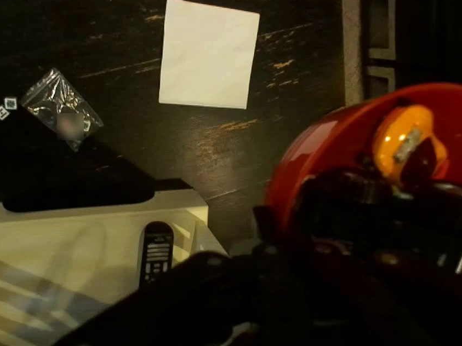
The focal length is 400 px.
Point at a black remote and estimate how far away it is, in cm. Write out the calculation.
Position in the image: (157, 235)
Edges: (141, 253), (172, 255)
Size in pixels = √((172 - 141)² + (255 - 253)²) = 31 px
Real size ≈ 5.3 cm
Distance = focal length · real size / size in pixels = 400 · 5.3 / 31 = 68.4 cm
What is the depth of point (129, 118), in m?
0.72
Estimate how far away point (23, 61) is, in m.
0.64
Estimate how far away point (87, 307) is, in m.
0.73
